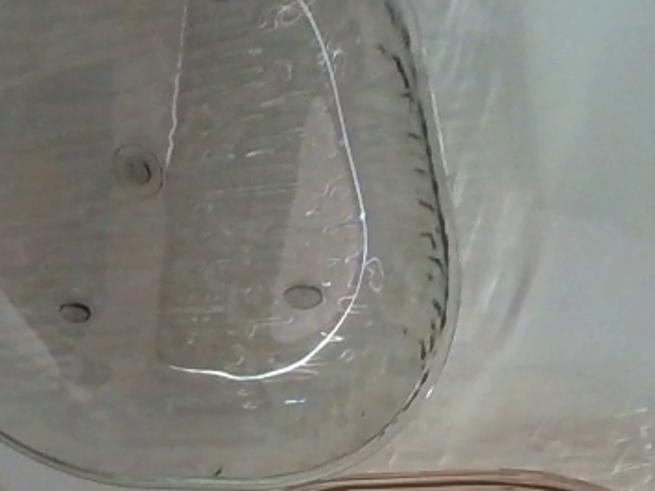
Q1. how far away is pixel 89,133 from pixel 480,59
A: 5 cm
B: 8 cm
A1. B

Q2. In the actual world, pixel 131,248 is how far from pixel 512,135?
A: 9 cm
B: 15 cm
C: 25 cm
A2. A

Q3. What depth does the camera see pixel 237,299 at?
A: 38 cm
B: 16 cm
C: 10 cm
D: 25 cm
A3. B

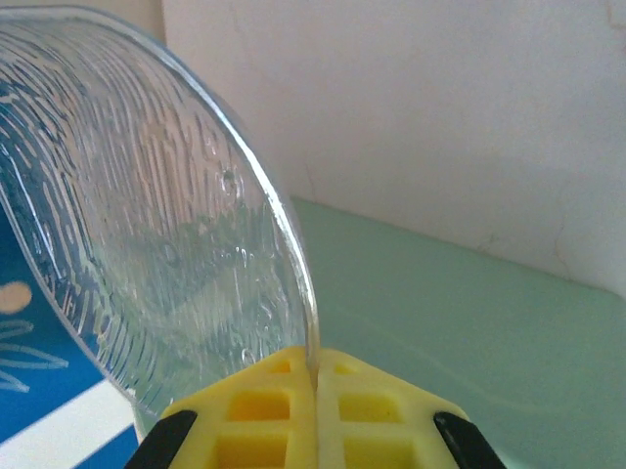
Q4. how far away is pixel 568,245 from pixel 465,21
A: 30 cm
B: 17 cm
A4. B

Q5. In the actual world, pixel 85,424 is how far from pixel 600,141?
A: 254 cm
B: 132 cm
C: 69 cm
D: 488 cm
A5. C

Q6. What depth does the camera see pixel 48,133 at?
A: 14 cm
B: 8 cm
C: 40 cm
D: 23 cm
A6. A

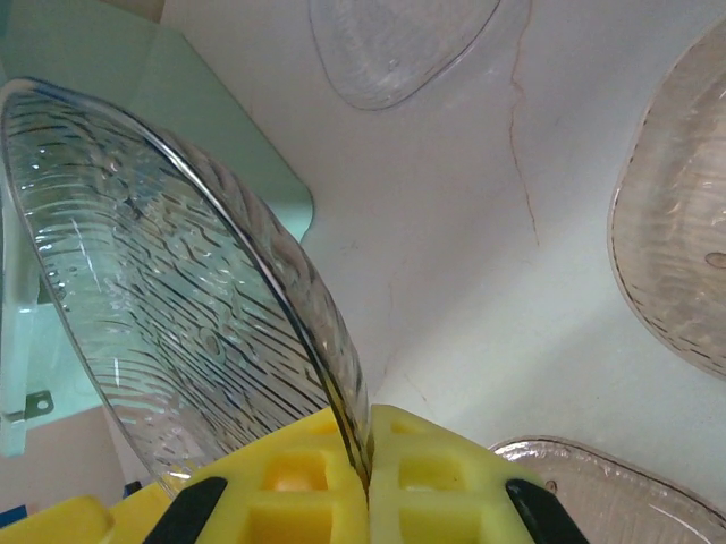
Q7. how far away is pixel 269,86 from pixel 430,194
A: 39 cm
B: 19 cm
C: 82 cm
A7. B

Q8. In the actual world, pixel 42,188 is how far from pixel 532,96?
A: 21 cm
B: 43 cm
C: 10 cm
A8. A

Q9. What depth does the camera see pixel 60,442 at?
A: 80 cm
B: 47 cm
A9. A

